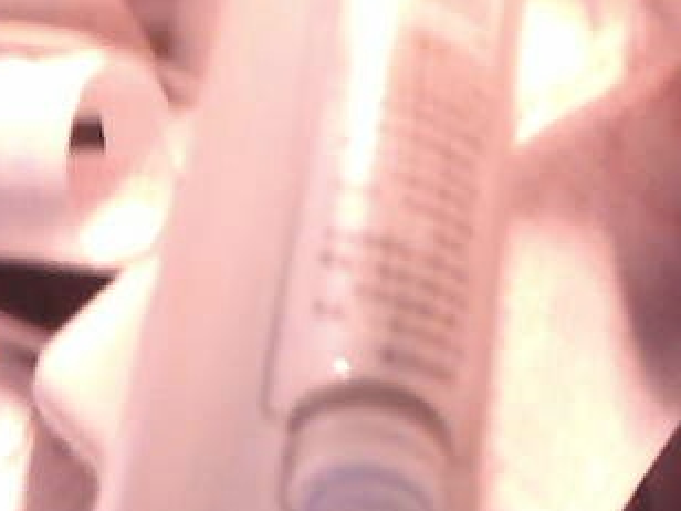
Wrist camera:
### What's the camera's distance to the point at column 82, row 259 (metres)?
0.155 metres.

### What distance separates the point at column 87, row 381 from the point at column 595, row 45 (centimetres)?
8.8 centimetres.

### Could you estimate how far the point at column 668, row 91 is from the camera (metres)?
0.137 metres.

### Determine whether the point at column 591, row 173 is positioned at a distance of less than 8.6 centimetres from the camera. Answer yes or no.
No.

